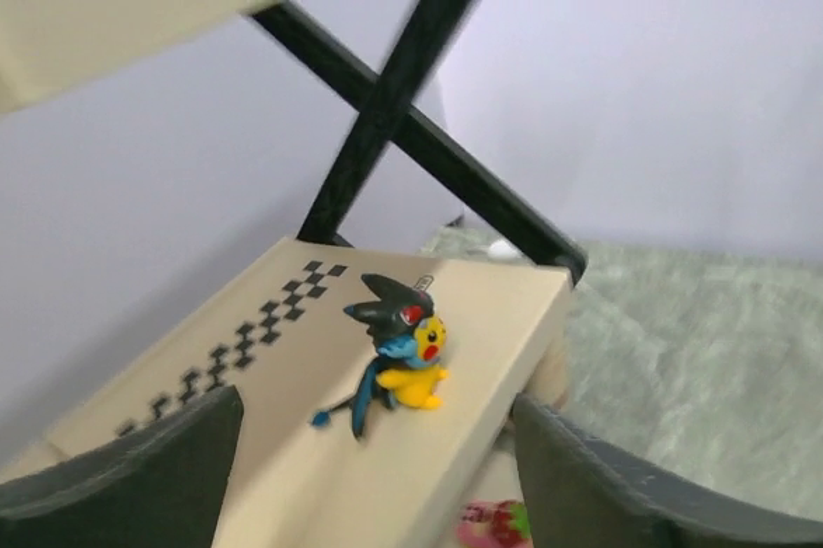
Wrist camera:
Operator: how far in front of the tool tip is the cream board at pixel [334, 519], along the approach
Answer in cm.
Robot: 0.7 centimetres.
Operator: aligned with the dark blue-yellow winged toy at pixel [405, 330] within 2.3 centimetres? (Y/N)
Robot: N.
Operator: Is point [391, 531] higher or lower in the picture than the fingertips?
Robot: Lower.
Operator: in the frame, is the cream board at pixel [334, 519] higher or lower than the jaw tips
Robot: Lower.
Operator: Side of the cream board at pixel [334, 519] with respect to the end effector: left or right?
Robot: Left.
